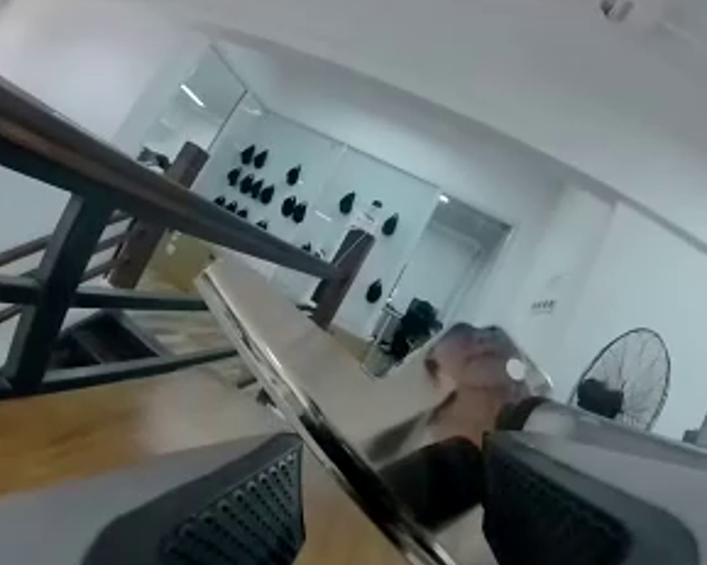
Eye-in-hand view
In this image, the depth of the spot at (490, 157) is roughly three hundred sixty-seven centimetres.
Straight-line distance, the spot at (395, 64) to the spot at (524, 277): two hundred thirty-one centimetres.
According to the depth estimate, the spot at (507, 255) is three hundred sixty-four centimetres from the camera.
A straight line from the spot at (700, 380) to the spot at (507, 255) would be two hundred twenty-five centimetres long.
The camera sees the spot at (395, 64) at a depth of two hundred eight centimetres.
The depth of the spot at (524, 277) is three hundred thirty-three centimetres.
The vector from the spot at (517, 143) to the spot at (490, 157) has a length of one hundred eighty-nine centimetres.
